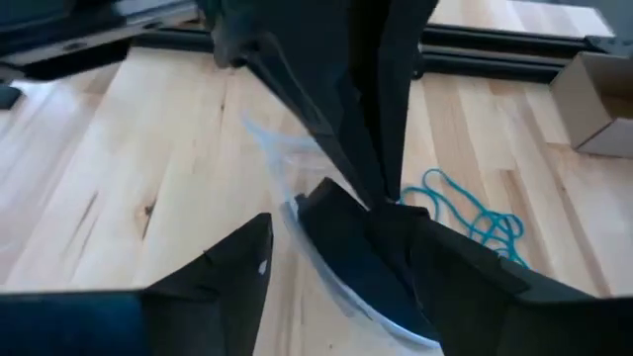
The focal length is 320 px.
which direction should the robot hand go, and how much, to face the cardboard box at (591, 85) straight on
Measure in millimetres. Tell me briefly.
280 mm to the right and 27 mm up, roughly.

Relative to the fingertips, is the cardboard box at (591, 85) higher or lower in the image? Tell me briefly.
In the image, the cardboard box at (591, 85) appears higher than the fingertips.

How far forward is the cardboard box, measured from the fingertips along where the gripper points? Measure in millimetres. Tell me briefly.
Around 252 mm forward.

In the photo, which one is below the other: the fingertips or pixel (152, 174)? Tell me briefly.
In the photo, the fingertips are below pixel (152, 174).

